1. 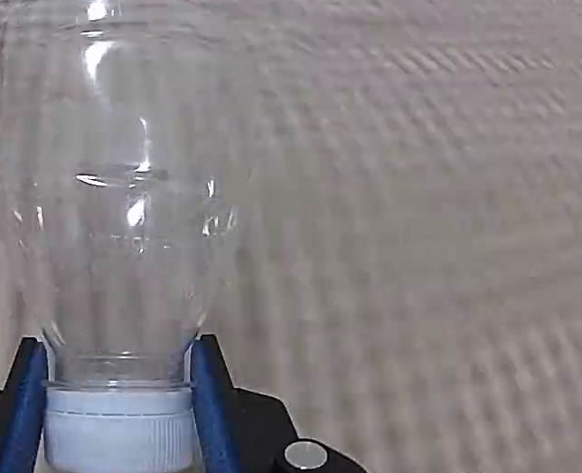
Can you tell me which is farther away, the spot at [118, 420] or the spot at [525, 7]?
The spot at [525, 7]
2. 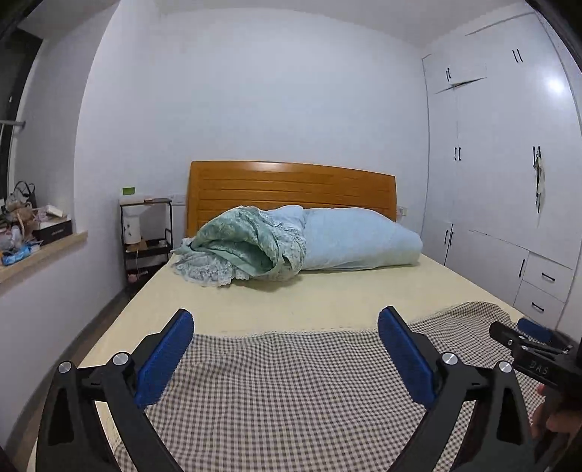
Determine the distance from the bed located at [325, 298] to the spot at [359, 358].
362 mm
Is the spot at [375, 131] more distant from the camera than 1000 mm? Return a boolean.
True
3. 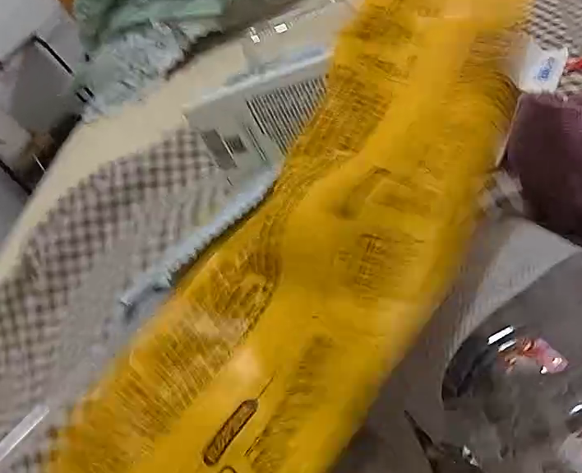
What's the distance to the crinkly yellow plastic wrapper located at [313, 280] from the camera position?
116 mm
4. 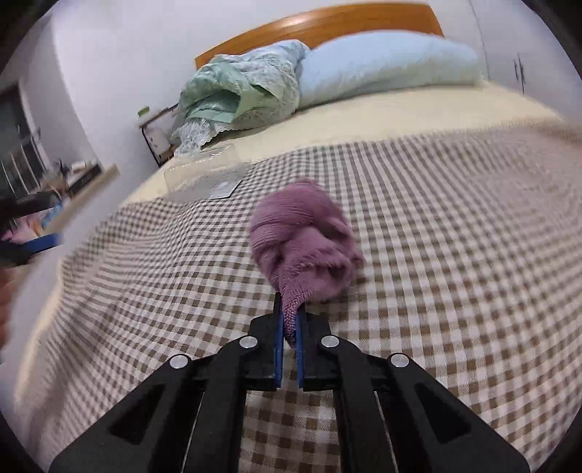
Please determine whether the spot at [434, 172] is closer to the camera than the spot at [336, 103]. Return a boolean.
True
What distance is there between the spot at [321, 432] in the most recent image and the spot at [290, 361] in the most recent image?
46 mm
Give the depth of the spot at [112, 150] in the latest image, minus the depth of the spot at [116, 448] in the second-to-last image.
942 mm
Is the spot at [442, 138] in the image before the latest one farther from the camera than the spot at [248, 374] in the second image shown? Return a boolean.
False
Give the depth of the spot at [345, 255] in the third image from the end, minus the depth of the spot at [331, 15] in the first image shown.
867 mm
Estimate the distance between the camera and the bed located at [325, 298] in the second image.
882 mm
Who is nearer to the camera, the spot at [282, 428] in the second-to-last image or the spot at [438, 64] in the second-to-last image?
The spot at [282, 428] in the second-to-last image
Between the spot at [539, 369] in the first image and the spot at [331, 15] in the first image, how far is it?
201 mm
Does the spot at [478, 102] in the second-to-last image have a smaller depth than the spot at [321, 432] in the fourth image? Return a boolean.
False
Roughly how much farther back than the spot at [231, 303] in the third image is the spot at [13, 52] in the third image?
1325 mm
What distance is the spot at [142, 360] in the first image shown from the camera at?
115 mm
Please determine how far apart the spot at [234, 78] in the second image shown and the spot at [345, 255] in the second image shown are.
1580 mm
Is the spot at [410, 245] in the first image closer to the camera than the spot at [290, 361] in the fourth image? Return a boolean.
False
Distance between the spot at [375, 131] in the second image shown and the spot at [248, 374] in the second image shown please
2018 mm
